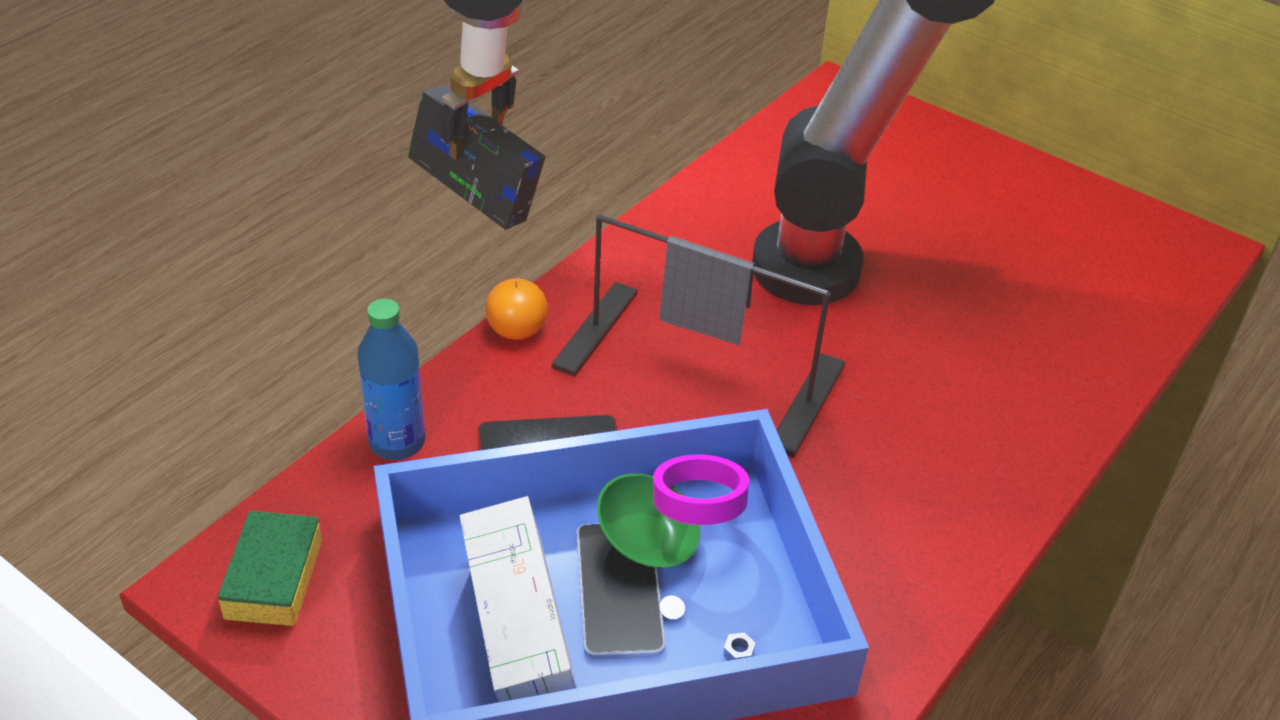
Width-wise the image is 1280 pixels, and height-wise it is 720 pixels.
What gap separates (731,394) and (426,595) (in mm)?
421

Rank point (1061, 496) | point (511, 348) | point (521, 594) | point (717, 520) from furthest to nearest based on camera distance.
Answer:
1. point (511, 348)
2. point (1061, 496)
3. point (717, 520)
4. point (521, 594)

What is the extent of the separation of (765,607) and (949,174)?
0.780 meters

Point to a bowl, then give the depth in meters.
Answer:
(643,523), 1.424 meters

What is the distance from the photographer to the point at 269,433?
2723 millimetres

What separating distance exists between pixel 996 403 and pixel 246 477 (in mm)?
1540

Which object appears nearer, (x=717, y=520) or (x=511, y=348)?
(x=717, y=520)

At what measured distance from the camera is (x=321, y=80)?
360.8 centimetres

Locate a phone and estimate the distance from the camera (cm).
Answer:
[617,600], 136.5 cm

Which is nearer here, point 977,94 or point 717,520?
point 717,520

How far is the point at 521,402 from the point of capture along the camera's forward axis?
1.567m

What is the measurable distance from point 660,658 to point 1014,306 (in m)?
0.675

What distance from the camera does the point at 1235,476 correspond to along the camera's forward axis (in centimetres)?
275.4

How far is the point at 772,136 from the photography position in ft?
6.429

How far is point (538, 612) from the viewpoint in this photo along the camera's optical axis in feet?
4.156

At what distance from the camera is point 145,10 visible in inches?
150.14

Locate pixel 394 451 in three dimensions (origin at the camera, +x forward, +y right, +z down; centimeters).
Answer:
(148.9, -25.5, 9.5)

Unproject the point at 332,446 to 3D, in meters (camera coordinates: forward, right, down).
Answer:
(1.508, -0.323, 0.091)

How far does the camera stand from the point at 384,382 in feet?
4.658
